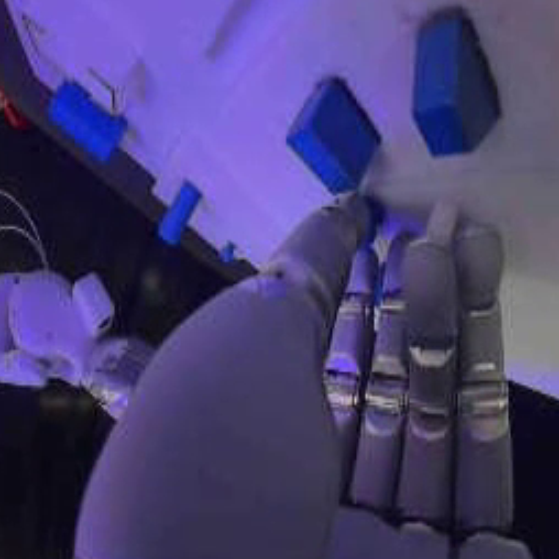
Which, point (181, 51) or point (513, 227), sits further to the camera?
point (181, 51)

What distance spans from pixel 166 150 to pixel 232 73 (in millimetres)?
124

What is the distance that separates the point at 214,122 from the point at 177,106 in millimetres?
27

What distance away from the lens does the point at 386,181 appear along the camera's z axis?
0.094 m

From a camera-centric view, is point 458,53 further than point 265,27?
No

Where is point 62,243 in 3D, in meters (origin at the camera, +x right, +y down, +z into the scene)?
(-0.496, -0.080, 0.577)

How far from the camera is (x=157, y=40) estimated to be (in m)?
0.104

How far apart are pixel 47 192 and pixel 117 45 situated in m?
0.574

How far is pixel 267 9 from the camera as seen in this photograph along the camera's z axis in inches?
2.74

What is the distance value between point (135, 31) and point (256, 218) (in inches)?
4.81

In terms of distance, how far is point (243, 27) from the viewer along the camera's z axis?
0.079 meters

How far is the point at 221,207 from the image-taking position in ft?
0.733

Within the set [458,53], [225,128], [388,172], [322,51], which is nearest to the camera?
[458,53]

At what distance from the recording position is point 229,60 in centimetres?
9.5

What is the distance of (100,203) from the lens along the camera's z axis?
603 millimetres

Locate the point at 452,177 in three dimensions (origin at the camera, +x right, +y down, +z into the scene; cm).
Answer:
(4.8, -2.5, 7.4)

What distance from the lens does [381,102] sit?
6.9 centimetres

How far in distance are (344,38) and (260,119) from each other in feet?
0.180

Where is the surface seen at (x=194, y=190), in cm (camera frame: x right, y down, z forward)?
(-5.8, -5.0, 19.8)

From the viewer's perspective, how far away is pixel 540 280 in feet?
0.262

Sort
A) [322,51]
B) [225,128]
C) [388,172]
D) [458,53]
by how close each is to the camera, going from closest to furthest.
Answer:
1. [458,53]
2. [322,51]
3. [388,172]
4. [225,128]

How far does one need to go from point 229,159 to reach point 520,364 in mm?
193

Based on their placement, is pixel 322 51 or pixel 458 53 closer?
pixel 458 53
